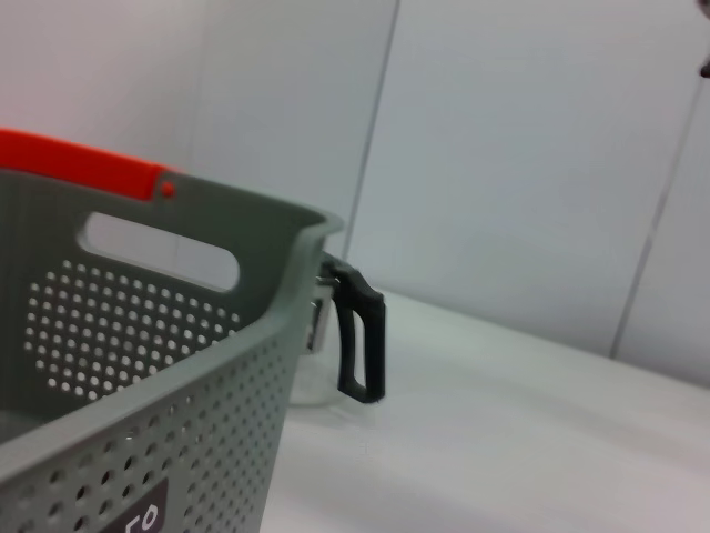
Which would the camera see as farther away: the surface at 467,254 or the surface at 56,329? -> The surface at 467,254
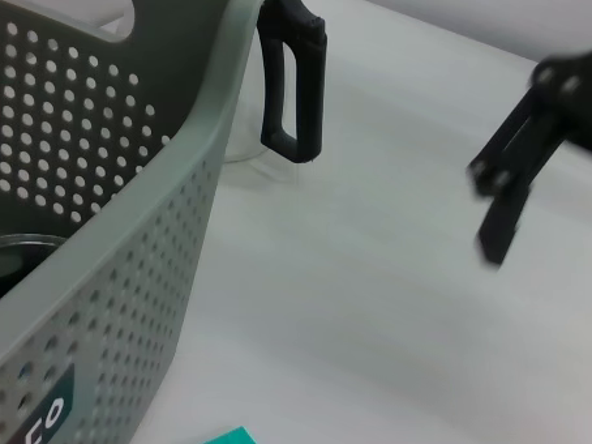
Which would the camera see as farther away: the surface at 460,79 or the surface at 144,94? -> The surface at 460,79
